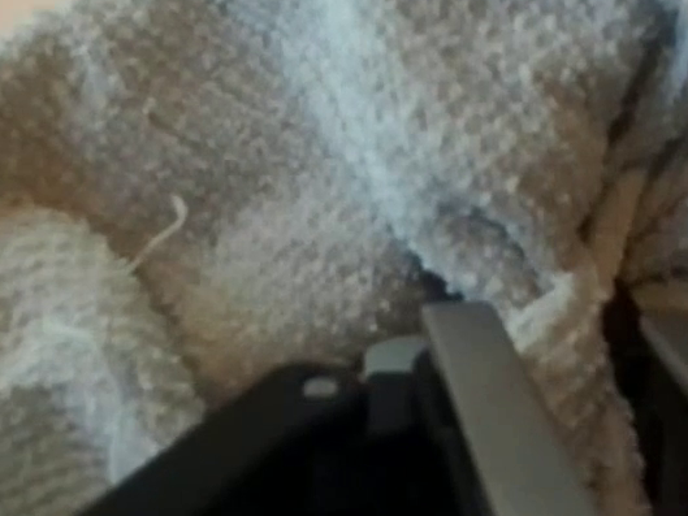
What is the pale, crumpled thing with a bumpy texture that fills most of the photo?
a towel
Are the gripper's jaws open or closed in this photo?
open
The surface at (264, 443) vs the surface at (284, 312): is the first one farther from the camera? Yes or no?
no
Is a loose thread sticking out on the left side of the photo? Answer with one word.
Yes
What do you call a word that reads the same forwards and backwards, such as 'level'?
a palindrome
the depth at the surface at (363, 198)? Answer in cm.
Around 13.7 centimetres.
